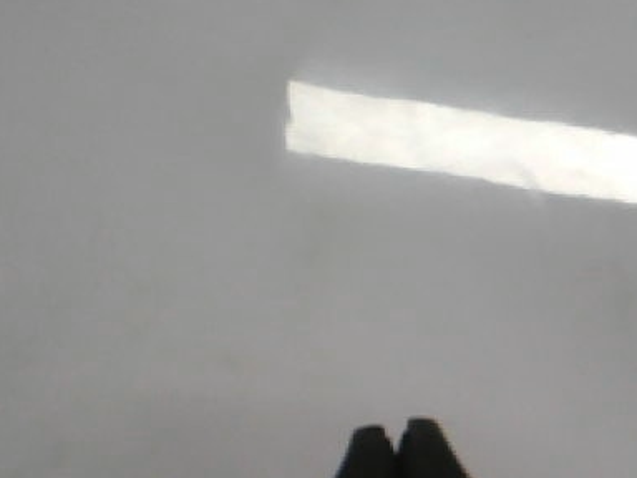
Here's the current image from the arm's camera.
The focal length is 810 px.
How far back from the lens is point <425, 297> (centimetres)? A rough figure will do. 20 cm.
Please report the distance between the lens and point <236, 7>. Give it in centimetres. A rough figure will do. 24 cm.
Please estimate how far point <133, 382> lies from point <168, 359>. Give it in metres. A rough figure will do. 0.01 m.
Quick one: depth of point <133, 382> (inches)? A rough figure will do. 8 in.
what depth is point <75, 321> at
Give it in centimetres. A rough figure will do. 21 cm.
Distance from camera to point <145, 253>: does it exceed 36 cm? No.
